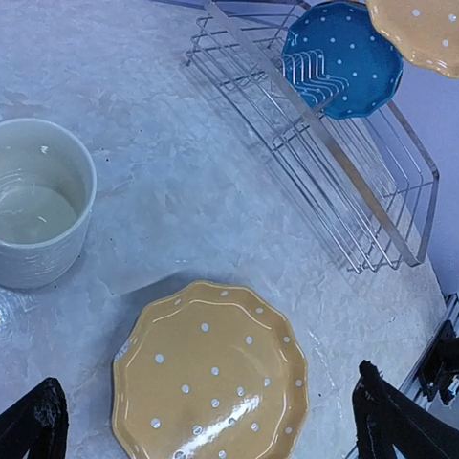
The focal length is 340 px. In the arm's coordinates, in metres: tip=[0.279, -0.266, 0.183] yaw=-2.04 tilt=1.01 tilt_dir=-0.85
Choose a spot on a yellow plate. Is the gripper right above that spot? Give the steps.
Yellow plate: at (210, 382)
Spot straight below the gripper: (94, 384)
Offset right in the image ≈ 0.097 m
Offset up in the image ≈ 0.005 m
Image right, in the arm's axes = (cos(yaw), sin(yaw)) = (cos(-2.04), sin(-2.04)) = (-0.452, -0.892)
Image up, in the arm's axes = (-sin(yaw), cos(yaw)) = (0.892, -0.452)
Move = offset right × image right + offset up × image up = 0.097 × (-0.452, -0.892) + 0.005 × (0.892, -0.452) = (-0.039, -0.089) m
New position = tip + move = (0.279, -0.266) + (-0.039, -0.089) = (0.240, -0.355) m
Distance to move = √((-0.039)² + (-0.089)²) = 0.097 m
Lined up (within 0.02 m)? 0.097 ≥ 0.02, so no
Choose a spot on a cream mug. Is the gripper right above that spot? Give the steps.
Cream mug: at (26, 185)
Spot straight below the gripper: (94, 384)
Offset right in the image ≈ -0.076 m
Offset up in the image ≈ 0.152 m
Image right, in the arm's axes = (cos(yaw), sin(yaw)) = (cos(-2.04), sin(-2.04)) = (-0.452, -0.892)
Image up, in the arm's axes = (-sin(yaw), cos(yaw)) = (0.892, -0.452)
Move = offset right × image right + offset up × image up = -0.076 × (-0.452, -0.892) + 0.152 × (0.892, -0.452) = (0.170, -0.001) m
New position = tip + move = (0.279, -0.266) + (0.170, -0.001) = (0.449, -0.267) m
Distance to move = √(0.170² + (-0.001)²) = 0.170 m
Lined up (within 0.02 m)? 0.170 ≥ 0.02, so no
